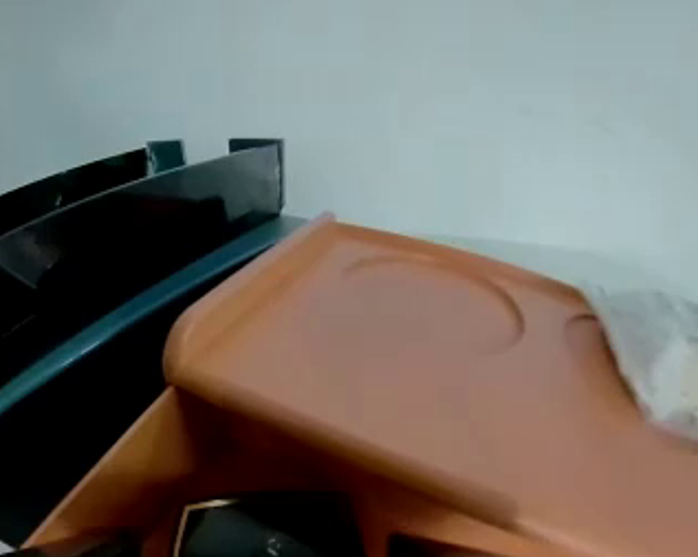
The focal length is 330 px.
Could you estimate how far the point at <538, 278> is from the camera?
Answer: 17.3 centimeters
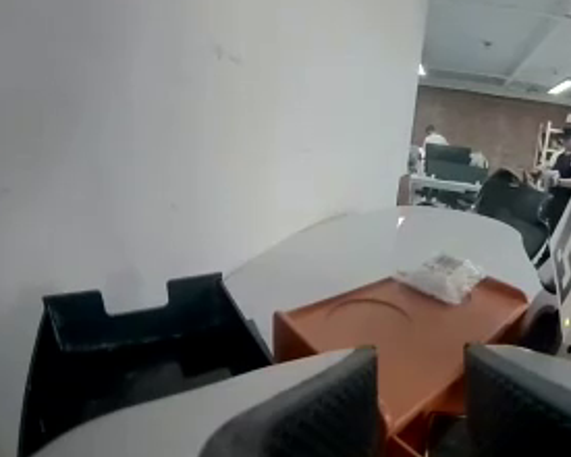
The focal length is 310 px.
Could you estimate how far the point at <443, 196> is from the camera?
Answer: 352.4 centimeters
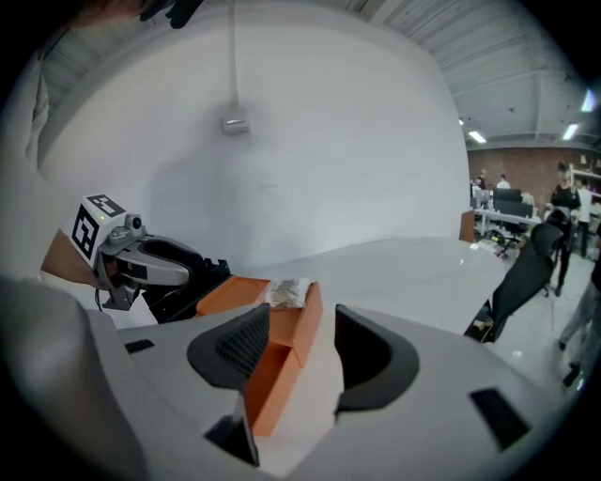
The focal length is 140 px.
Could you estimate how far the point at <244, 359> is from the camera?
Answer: 6.7 centimeters
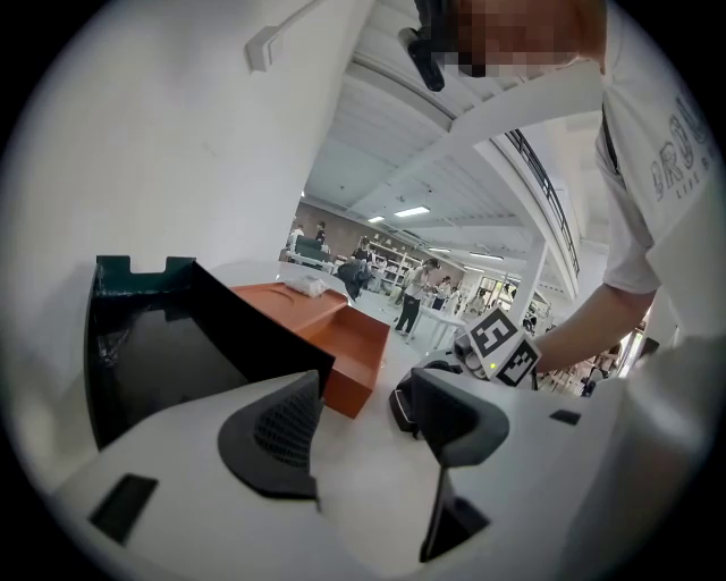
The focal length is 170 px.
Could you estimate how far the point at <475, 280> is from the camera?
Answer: 397.8 centimeters
